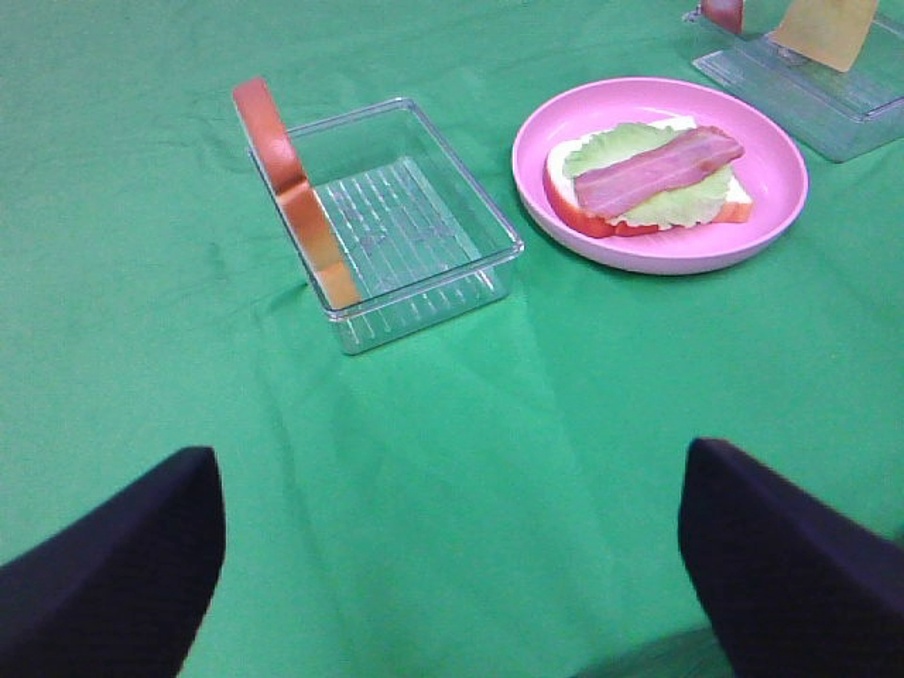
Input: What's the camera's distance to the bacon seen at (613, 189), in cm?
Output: 49.4 cm.
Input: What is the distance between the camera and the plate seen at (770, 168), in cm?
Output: 52.8 cm.
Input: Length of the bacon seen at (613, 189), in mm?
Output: 128 mm.
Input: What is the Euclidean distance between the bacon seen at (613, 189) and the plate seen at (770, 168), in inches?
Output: 5.2 in.
